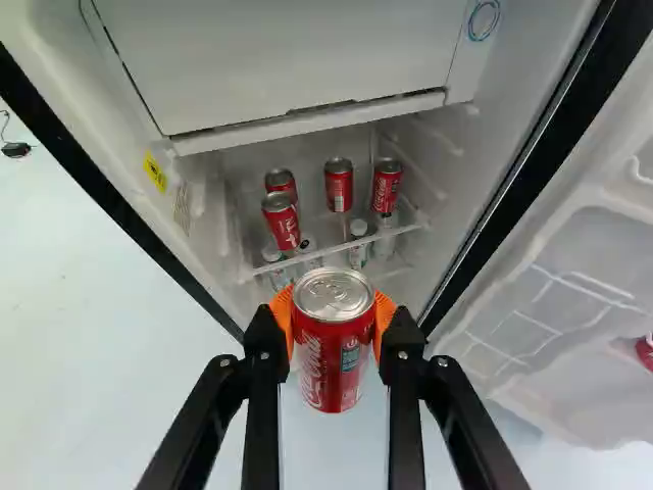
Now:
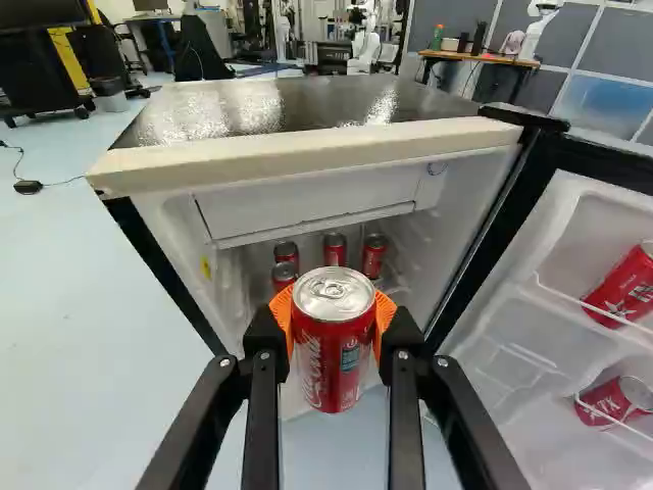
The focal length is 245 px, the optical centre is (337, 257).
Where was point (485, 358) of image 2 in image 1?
[531, 294]
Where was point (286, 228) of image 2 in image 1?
[268, 123]
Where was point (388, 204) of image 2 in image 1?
[409, 92]
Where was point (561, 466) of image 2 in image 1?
[603, 415]
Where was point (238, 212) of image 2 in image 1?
[191, 88]
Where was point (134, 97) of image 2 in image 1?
hidden
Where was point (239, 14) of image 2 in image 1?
out of view
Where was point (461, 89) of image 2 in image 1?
hidden
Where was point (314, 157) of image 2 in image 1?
out of view
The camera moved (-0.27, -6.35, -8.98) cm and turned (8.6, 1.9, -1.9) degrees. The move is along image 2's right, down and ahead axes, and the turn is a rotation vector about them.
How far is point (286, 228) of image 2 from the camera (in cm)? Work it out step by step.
Match in image 1: (268, 123)
Lens distortion: small
With the camera's turn undone = (268, 123) rotated by (-8.6, -1.9, 1.9) degrees = (268, 164)
Shift in y = 164 - 228 = -64 px
Pixels from centre = 164 - 257 = -93 px
Depth = (focal length * move down - pixels from centre * move ahead) / shift = (245 * (-6.35) - (-93) * (-8.98)) / (-64) = (-1555.75 - 835.14) / (-64) = -2390.89 / (-64) = 37.4 cm
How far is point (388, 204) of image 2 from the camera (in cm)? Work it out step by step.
Match in image 1: (409, 92)
Lens distortion: small
With the camera's turn undone = (409, 92) rotated by (-8.6, -1.9, 1.9) degrees = (399, 144)
Shift in y = 144 - 204 = -60 px
Pixels from centre = 144 - 257 = -113 px
Depth = (focal length * move down - pixels from centre * move ahead) / shift = (245 * (-6.35) - (-113) * (-8.98)) / (-60) = (-1555.75 - 1014.74) / (-60) = -2570.49 / (-60) = 42.8 cm
